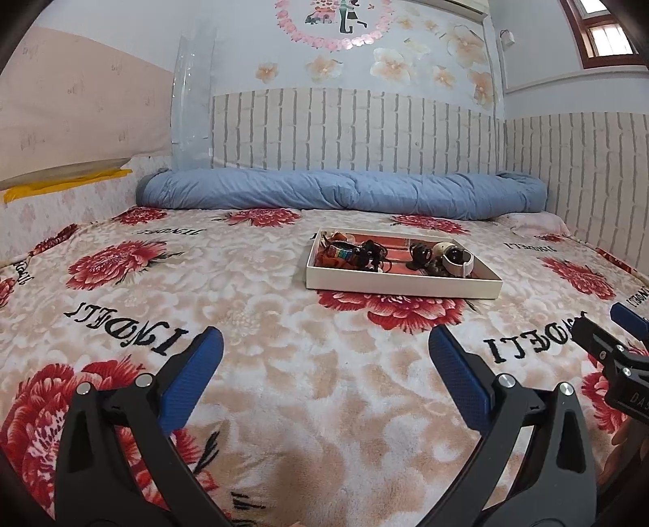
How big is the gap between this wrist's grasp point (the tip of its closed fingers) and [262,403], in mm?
107

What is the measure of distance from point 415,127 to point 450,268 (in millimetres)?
1166

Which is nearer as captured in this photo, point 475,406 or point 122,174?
point 475,406

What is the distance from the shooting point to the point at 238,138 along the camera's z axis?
1.251m

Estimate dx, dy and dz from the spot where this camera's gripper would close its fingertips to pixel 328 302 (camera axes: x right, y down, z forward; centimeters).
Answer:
(0.6, 2.6, 21.1)

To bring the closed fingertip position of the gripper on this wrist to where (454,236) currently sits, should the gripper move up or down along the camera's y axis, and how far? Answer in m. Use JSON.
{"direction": "up", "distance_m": 0.099}

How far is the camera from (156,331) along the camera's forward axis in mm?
236

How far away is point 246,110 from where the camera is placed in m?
1.192

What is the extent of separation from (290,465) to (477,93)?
1825 mm

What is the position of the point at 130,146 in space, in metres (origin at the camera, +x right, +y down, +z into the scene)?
(-0.899, -0.517, 0.818)

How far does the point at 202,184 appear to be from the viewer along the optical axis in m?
0.931

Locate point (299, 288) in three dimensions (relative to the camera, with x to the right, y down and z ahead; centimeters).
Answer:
(-3.8, 4.5, 37.2)

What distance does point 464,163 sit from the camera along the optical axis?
4.214 feet

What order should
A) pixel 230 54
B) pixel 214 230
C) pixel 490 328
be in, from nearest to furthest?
1. pixel 490 328
2. pixel 214 230
3. pixel 230 54

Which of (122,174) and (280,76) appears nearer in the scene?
(122,174)

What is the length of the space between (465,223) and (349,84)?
960 millimetres

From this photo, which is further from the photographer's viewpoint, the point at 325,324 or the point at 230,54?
the point at 230,54

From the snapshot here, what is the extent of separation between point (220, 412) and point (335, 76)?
1.494m

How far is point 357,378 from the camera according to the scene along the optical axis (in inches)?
8.31

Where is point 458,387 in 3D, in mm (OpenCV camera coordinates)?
(52, 50, 77)

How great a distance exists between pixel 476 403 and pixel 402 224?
0.772 metres

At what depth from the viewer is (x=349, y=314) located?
1.028 feet

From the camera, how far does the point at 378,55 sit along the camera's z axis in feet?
3.496

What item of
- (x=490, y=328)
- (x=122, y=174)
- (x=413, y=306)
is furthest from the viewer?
(x=122, y=174)

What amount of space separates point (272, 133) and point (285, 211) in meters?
0.646

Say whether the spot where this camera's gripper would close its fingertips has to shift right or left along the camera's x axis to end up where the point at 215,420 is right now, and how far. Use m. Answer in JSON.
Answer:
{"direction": "left", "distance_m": 0.083}

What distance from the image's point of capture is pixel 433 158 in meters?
1.284
